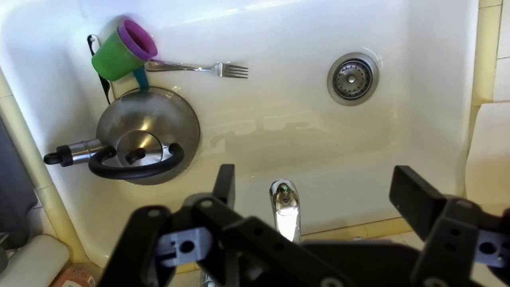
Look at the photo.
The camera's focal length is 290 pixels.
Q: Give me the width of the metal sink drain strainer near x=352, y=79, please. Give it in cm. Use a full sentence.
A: For the metal sink drain strainer near x=352, y=79, the width is 10.9 cm.
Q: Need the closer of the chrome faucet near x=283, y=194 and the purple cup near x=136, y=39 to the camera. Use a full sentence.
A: Between the chrome faucet near x=283, y=194 and the purple cup near x=136, y=39, the one closer to the camera is the chrome faucet.
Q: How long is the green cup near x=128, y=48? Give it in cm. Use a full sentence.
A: The span of the green cup near x=128, y=48 along its longest direction is 11.7 cm.
